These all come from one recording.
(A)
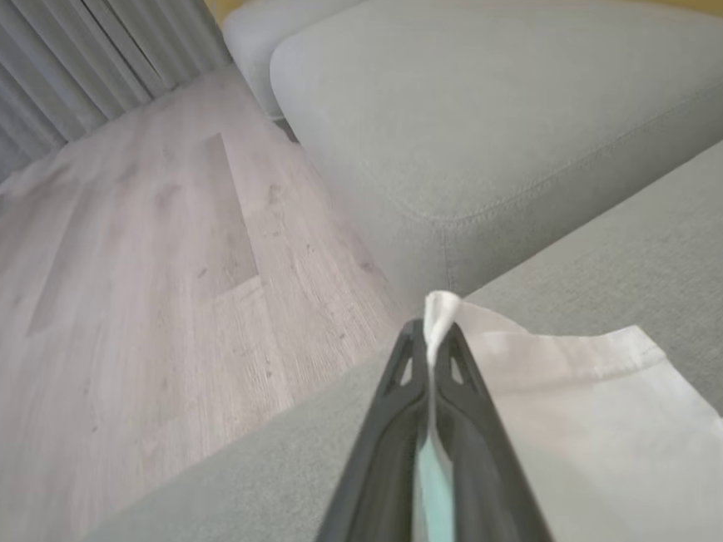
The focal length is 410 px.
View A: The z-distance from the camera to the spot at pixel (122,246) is 149.0 centimeters.
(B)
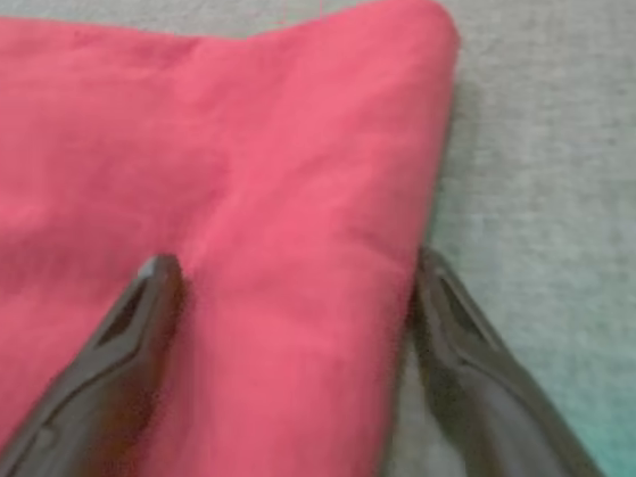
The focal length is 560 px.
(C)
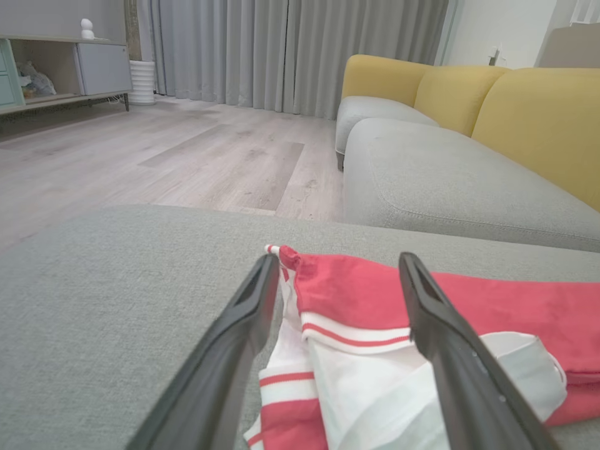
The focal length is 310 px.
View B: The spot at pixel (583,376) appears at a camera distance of 8.5 centimeters.
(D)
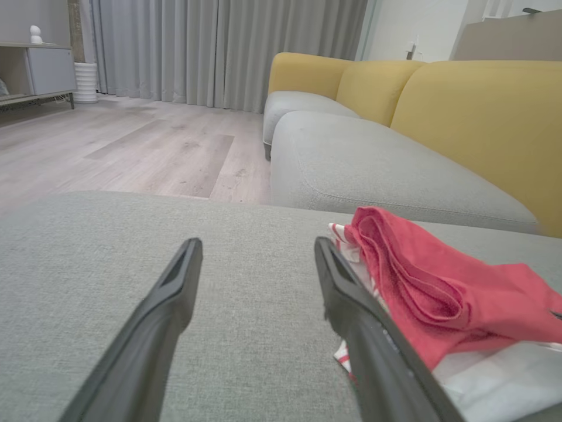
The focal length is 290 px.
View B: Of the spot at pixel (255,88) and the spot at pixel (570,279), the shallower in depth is the spot at pixel (570,279).
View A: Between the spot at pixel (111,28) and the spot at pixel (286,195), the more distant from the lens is the spot at pixel (111,28).
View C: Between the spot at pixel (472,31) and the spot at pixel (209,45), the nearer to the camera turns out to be the spot at pixel (472,31).
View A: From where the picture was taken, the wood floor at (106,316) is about 120.7 centimeters away.
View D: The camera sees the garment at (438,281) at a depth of 18.5 centimeters.
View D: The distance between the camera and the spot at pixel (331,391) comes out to 16.6 centimeters.
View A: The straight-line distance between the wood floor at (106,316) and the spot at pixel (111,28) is 240.1 centimeters.
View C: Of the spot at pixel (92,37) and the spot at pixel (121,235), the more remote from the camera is the spot at pixel (92,37).
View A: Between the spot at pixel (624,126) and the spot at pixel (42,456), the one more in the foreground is the spot at pixel (624,126).
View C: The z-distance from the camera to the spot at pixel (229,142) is 208.6 centimeters.
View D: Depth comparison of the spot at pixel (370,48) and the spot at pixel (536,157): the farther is the spot at pixel (370,48).
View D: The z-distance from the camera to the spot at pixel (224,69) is 327.4 centimeters.
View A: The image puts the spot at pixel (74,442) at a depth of 89.8 centimeters.
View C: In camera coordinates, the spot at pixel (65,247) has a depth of 30.2 centimeters.
